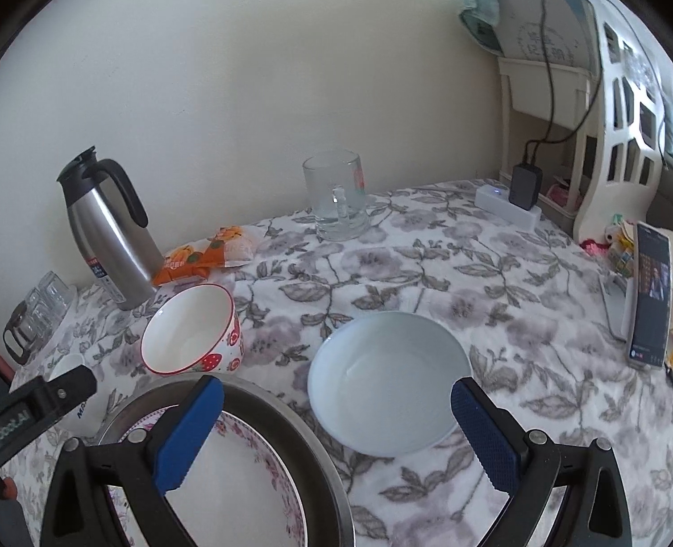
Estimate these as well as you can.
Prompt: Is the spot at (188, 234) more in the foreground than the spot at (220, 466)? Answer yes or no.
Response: No.

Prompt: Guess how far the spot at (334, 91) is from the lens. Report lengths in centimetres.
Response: Close to 41.7 cm.

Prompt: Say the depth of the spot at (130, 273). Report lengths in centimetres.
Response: 35.2 cm or so.

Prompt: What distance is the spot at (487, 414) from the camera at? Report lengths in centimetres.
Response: 7.1 cm from the camera.

